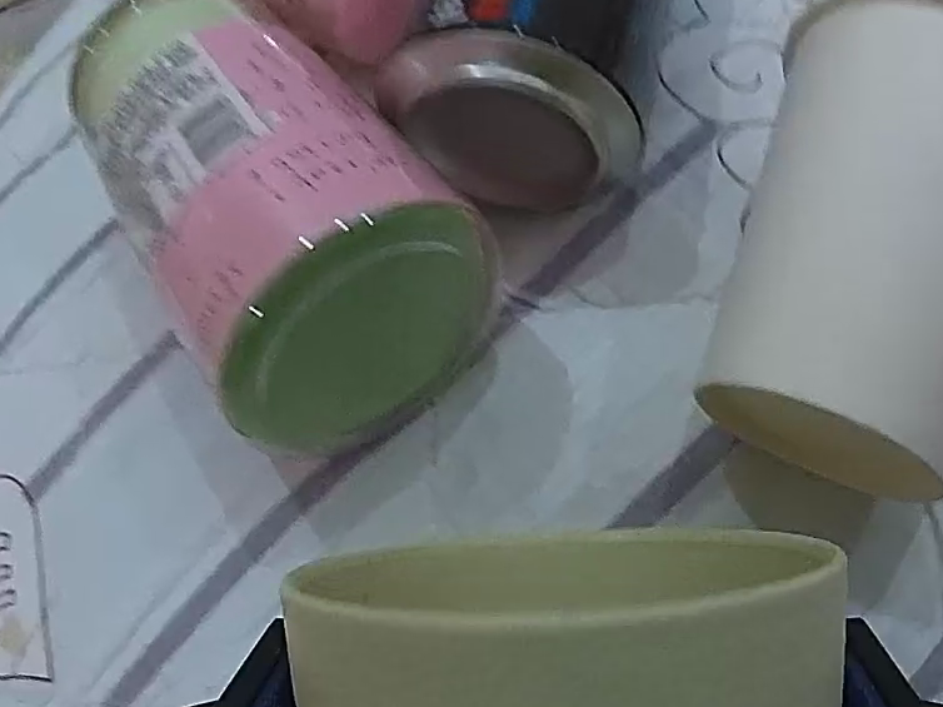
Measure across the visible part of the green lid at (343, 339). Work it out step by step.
Actual size ≈ 6.1 cm
Endpoints: (227, 417), (490, 242)
Size in the image = √((490 - 227)² + (417 - 242)²) = 316 px
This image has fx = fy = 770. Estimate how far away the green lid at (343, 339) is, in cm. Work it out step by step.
Depth = focal length · actual size / size in the image = 770 · 6.1 / 316 = 14.9 cm
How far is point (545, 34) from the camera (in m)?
0.144
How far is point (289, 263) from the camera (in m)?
0.123
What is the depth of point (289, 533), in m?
0.170
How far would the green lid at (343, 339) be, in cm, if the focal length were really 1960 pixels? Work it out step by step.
Depth = focal length · actual size / size in the image = 1960 · 6.1 / 316 = 37.8 cm
